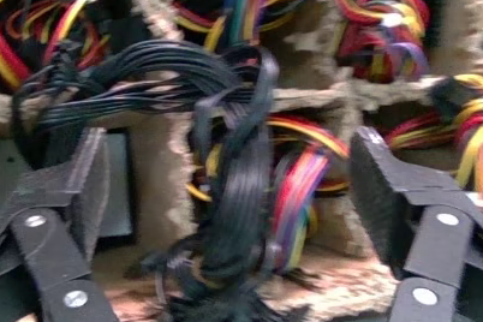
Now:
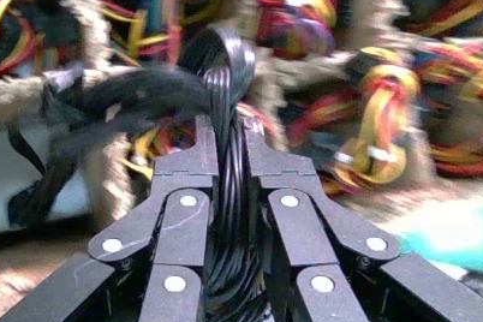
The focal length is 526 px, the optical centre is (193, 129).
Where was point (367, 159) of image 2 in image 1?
hidden
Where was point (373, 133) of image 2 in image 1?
[470, 173]
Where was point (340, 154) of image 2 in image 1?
hidden
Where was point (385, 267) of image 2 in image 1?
on the gripper
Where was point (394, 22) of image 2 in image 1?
out of view
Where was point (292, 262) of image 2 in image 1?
on the gripper
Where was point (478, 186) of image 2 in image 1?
out of view
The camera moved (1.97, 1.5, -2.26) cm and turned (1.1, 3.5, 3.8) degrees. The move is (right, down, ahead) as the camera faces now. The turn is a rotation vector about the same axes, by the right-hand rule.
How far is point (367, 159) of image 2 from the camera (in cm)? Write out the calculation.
Match in image 1: hidden, so can't triangulate
Estimated depth ≈ 27.3 cm
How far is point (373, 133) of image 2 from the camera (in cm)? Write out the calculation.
Match in image 1: (470, 173)
Lens distortion: small
With the camera's turn undone = (470, 173) rotated by (-1.1, -3.5, -3.8) degrees = (433, 165)
Disparity in x = 433 - 373 = 60 px
Pixels from centre = 433 - 193 = 240 px
Depth = (focal length × move right - pixels from centre × move ahead) / disparity = (526 × 1.97 - 240 × (-2.26)) / 60 = (1036.22 - (-542.4)) / 60 = 1578.62 / 60 = 26.3 cm
